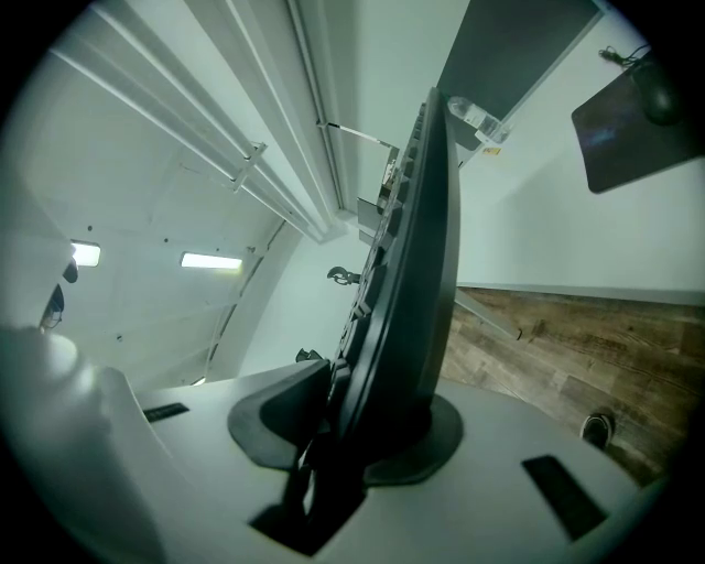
[request] Which of the keyboard at (414, 275) and pixel (227, 339) is at the front, depth-wise? Answer in a sentence.
[reply] The keyboard at (414, 275) is closer.
[request] Estimate how far from the lens pixel (245, 316) is. Tell me briefly.
[reply] 3.31 m.
[request] Need depth of pixel (297, 295) from the camera. Answer in a sentence.
[reply] That's 3.25 m.
[request] Tell me which of pixel (342, 249) and pixel (467, 359) sits nearer to the lens. Tell me briefly.
[reply] Pixel (467, 359), it seems.
[request] How far back from the lens is pixel (259, 357)? Answer in a sentence.
[reply] It's roughly 3.15 m from the lens.
[request] how far apart the keyboard at (414, 275) and pixel (245, 316)
Answer in a sentence.
[reply] It comes to 4.12 m.
[request] What's the distance to pixel (221, 322) from the camera position? Tell me briefly.
[reply] Roughly 3.19 m.
